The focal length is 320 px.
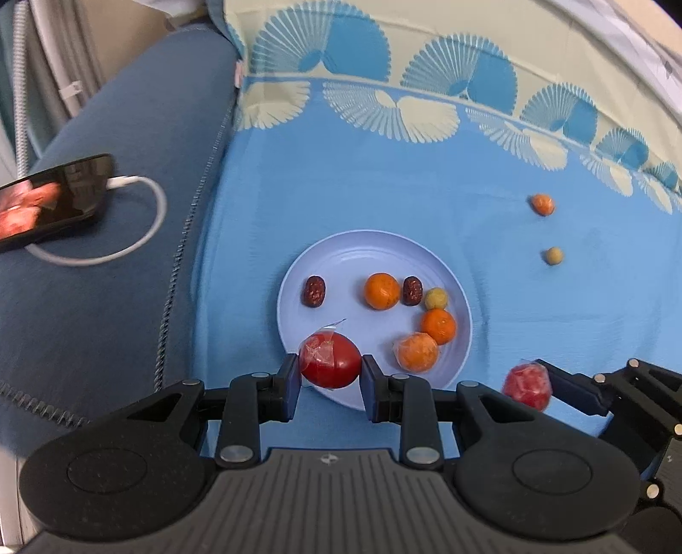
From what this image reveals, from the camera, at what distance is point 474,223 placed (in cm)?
41.4

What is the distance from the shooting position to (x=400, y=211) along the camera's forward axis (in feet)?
1.358

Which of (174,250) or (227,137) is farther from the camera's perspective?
(227,137)

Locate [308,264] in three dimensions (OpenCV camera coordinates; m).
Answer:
(-0.025, -0.022, 0.334)

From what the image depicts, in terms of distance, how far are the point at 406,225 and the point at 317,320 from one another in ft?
0.591

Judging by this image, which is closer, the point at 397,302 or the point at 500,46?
the point at 397,302

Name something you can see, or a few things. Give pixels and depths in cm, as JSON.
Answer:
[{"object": "bedsheet", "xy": [384, 192], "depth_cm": 42.8}, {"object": "small round fruit", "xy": [436, 297], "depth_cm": 32.1}, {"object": "cushion", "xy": [107, 298], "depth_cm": 18.5}, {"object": "small ball fruit", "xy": [553, 256], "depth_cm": 38.0}, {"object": "wrapped fruit", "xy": [542, 203], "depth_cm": 42.5}]

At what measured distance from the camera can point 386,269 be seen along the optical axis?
0.350 m

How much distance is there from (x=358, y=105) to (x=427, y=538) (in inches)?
24.30

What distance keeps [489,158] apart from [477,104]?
175 millimetres

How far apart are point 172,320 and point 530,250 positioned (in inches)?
18.34

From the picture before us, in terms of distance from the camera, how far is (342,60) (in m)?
0.488

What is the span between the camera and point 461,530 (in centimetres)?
3.7

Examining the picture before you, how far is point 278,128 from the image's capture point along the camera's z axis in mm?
484

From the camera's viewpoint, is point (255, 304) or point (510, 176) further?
point (510, 176)

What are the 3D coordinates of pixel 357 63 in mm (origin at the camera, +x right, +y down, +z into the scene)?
(48, -421, 494)

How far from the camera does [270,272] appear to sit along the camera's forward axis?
1.125 feet

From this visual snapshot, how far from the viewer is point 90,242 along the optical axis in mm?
179
